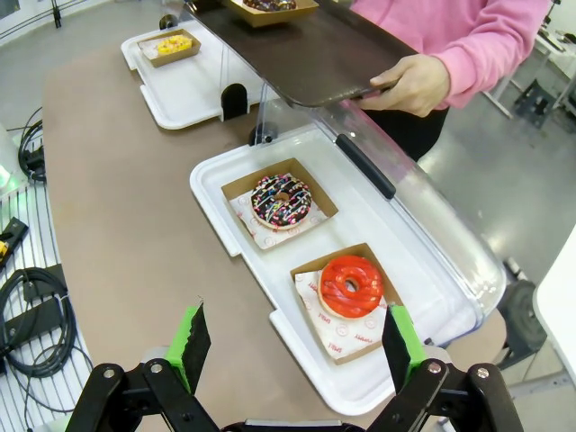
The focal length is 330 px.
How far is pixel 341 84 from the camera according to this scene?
389 mm

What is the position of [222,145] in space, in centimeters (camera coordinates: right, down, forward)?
(-12.5, -14.7, 59.5)

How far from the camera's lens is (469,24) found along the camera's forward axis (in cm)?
48.1

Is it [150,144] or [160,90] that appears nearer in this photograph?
[150,144]

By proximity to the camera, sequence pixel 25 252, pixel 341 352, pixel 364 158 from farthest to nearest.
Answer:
1. pixel 25 252
2. pixel 341 352
3. pixel 364 158

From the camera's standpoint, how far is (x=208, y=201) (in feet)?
1.619

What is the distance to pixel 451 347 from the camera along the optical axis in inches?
17.48

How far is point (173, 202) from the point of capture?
516mm

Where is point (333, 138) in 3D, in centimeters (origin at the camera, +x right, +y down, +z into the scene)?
(5.2, -10.0, 37.0)

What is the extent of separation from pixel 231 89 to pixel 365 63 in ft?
0.884

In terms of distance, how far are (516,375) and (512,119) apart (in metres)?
2.436

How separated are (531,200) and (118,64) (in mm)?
2615

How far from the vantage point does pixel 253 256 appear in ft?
1.518

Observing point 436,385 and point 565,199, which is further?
point 565,199

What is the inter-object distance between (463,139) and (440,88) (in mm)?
2168

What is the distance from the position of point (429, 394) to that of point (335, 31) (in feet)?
1.803

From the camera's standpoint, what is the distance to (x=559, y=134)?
263.9 cm

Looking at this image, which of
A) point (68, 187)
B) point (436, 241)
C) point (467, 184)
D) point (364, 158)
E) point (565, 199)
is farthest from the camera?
point (565, 199)

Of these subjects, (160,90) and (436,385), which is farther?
(160,90)

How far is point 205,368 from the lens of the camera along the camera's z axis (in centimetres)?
39.2

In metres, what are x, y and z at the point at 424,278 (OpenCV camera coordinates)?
(0.221, 0.090, 0.496)

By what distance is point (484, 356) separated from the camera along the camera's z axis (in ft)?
1.441

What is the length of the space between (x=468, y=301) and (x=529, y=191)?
7.990 feet
